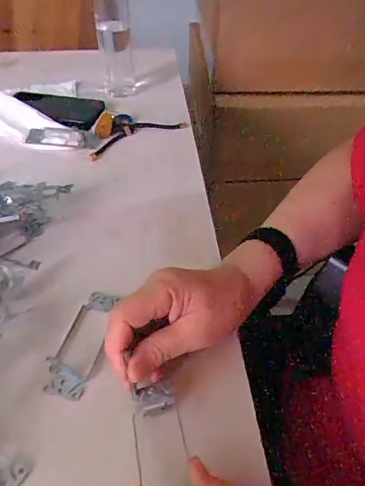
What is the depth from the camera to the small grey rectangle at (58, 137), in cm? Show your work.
Edge pixels: (27, 134), (101, 141)
Real span across the line of sight ≈ 11.5 cm
Apparent span = √((101 - 27)² + (141 - 134)²) = 74 px
Focal length ≈ 390 px
Distance from the camera = focal length · real span / apparent span = 390 · 11.5 / 74 = 60.6 cm
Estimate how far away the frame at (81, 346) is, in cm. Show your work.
Edge pixels: (101, 292), (56, 395)
Real span across the line of sight ≈ 10.3 cm
Apparent span = √((101 - 56)² + (395 - 292)²) = 112 px
Distance from the camera = focal length · real span / apparent span = 390 · 10.3 / 112 = 35.9 cm
